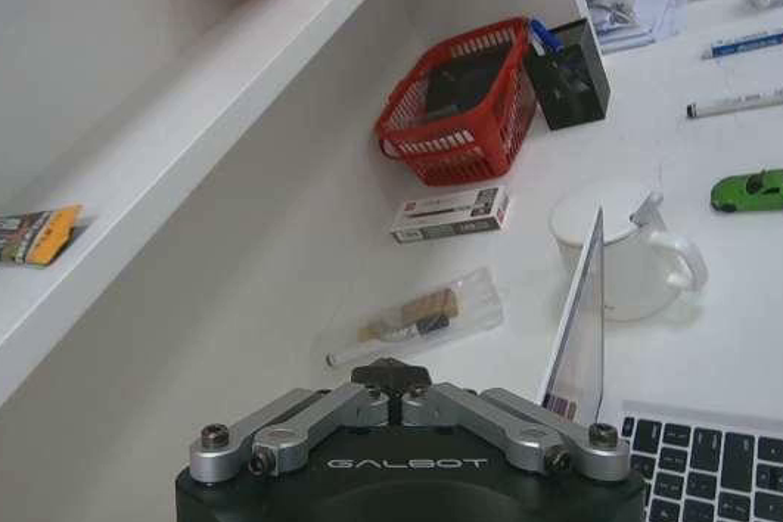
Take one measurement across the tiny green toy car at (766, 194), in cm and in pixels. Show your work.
Real size ≈ 3.6 cm
Endpoints: (765, 170), (768, 212)
Size in pixels = sqrt((768 - 765)^2 + (212 - 170)^2) = 42 px
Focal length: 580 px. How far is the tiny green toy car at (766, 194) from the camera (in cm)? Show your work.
Depth = focal length * real size / size in pixels = 580 * 3.6 / 42 = 49.7 cm
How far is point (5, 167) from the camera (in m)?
0.447
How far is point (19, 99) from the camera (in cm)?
45.9
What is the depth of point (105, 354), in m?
0.500
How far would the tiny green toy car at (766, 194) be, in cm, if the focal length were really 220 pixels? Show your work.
Depth = focal length * real size / size in pixels = 220 * 3.6 / 42 = 18.9 cm
